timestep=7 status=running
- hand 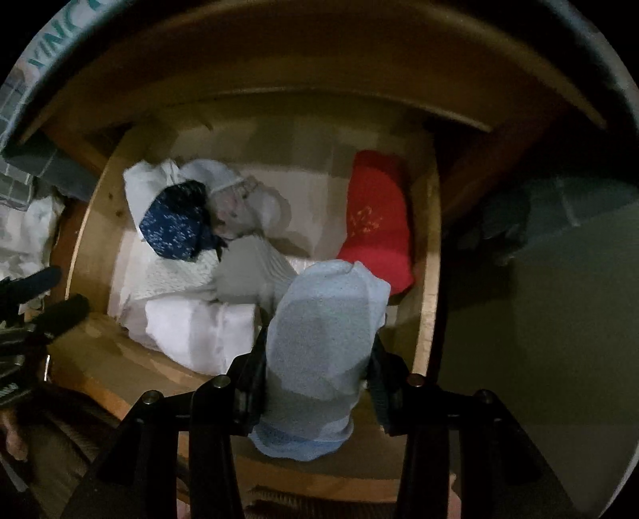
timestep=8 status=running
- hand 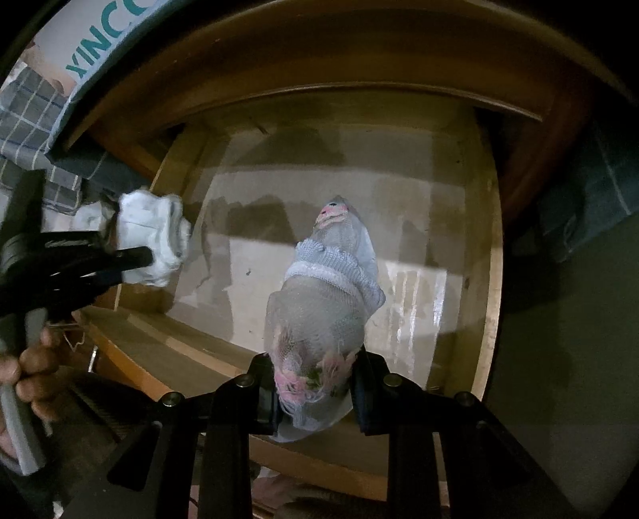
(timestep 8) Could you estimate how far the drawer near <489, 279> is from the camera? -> 13.0 centimetres.
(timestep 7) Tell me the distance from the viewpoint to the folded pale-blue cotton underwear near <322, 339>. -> 9.7 centimetres.
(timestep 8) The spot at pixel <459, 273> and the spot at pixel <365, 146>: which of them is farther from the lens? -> The spot at pixel <365, 146>.
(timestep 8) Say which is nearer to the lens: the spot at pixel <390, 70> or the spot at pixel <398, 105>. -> The spot at pixel <390, 70>.
